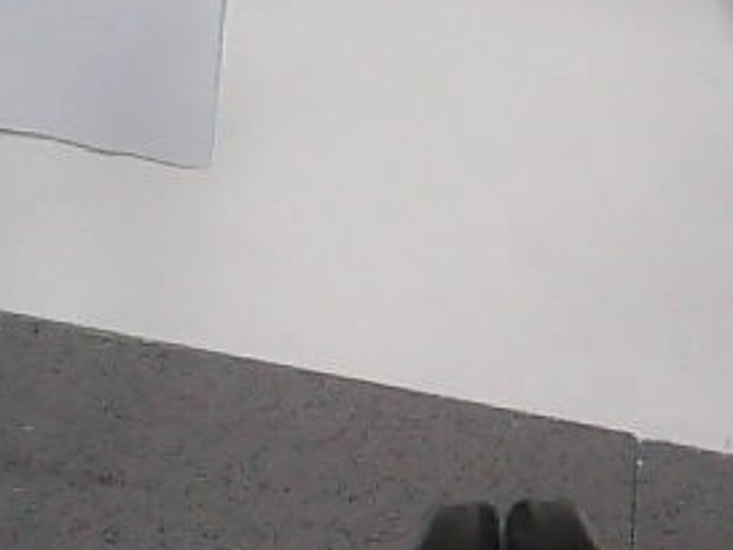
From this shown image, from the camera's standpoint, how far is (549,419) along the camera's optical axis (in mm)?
706

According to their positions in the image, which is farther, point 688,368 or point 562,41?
point 688,368

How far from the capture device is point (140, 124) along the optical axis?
665 mm

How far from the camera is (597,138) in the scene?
0.617 m

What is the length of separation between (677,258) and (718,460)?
0.397 feet

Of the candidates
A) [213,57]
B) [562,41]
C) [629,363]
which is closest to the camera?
[562,41]

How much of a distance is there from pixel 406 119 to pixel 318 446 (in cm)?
17.0

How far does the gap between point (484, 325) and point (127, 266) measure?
189 mm

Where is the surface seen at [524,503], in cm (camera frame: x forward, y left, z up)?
(65.1, -7.8, -11.2)

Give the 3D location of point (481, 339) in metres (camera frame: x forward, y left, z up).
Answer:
(0.693, -0.060, -0.034)

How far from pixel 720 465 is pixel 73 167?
0.365 metres

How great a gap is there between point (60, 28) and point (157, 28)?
46mm

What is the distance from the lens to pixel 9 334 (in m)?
0.729

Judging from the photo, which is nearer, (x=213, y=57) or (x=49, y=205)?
(x=213, y=57)

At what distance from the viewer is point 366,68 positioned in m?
0.625

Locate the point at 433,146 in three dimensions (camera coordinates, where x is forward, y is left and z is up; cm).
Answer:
(63.8, -3.2, 6.2)

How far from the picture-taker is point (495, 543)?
0.347ft

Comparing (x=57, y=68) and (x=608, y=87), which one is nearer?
(x=608, y=87)

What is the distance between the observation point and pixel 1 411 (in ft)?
2.220

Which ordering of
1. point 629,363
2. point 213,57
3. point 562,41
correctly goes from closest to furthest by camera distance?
point 562,41 → point 213,57 → point 629,363

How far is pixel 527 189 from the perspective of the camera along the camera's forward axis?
0.639 metres

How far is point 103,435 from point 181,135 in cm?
15.1

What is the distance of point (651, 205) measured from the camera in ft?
2.064
